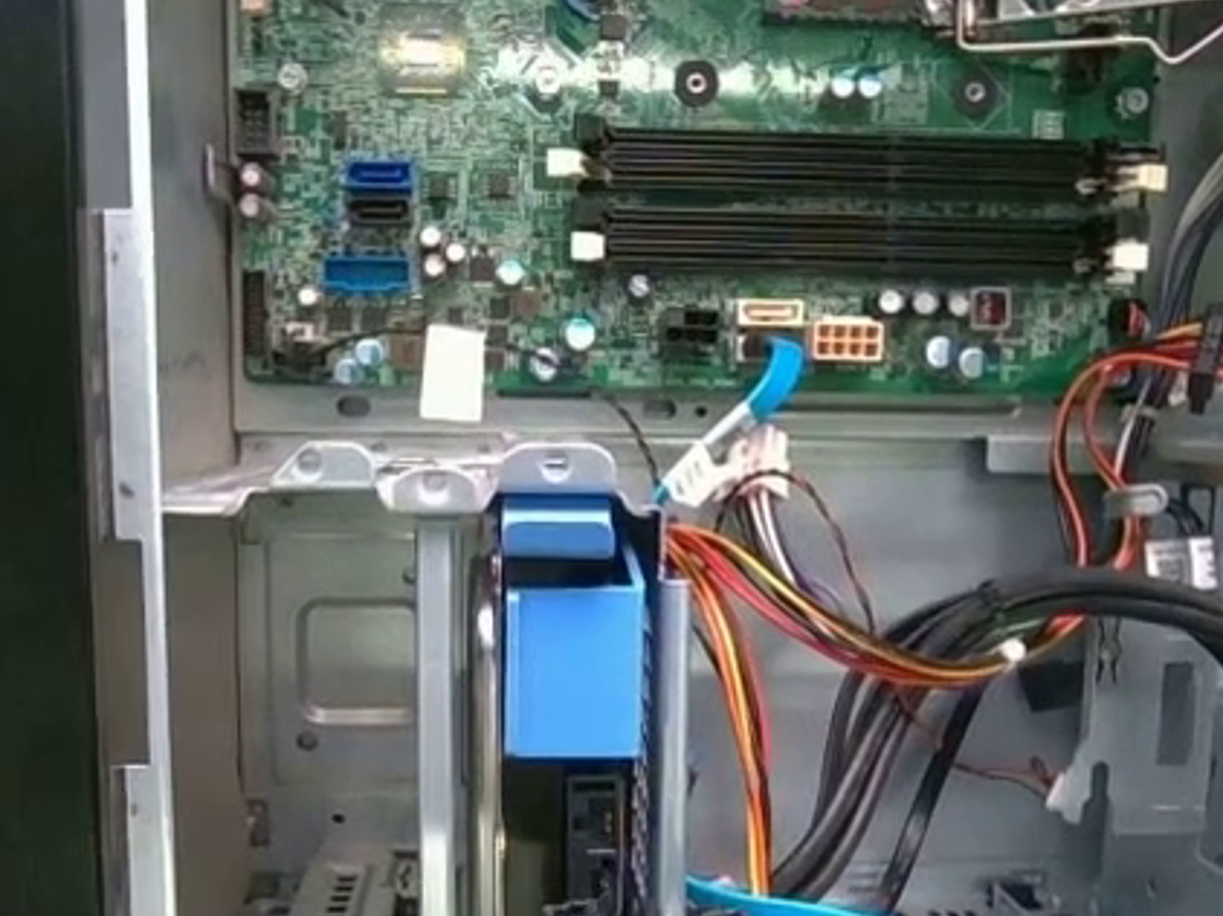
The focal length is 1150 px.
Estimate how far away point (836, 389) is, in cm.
31.5
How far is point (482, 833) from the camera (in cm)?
18.4
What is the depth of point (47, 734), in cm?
15.6
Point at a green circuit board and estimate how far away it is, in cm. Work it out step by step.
Location: (410, 27)
Edges: (239, 117), (1149, 117)
Apparent span = 1149 - 239 = 910 px
Physical span ≈ 24.3 cm
Distance = focal length * physical span / apparent span = 1150 * 24.3 / 910 = 30.7 cm
